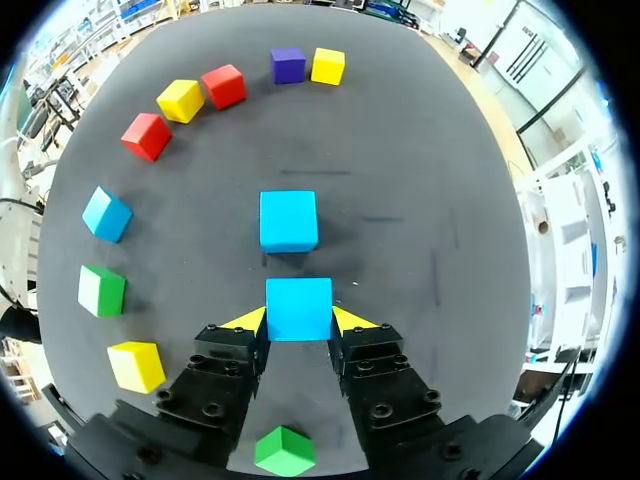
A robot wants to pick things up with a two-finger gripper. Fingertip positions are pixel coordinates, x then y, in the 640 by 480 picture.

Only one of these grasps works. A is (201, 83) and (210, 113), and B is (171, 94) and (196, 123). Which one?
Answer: B

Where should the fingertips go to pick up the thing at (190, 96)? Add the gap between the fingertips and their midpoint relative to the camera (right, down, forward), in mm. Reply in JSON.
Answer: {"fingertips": [[157, 114], [199, 116]], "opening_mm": 55, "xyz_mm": [-120, -110, 147]}

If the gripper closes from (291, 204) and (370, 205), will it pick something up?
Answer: No

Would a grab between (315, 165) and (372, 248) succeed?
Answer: No

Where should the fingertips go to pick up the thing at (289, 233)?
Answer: [[245, 228], [327, 228]]

